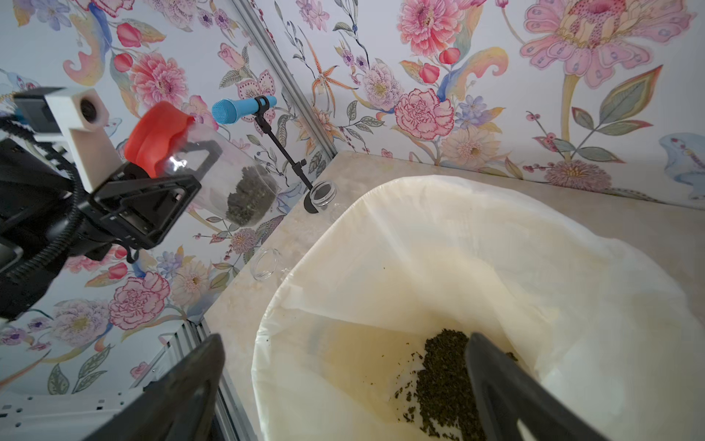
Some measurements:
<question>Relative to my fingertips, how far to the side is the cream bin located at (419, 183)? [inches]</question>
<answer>Right 3 inches.</answer>
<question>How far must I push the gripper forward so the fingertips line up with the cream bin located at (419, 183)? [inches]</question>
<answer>Approx. 7 inches.</answer>
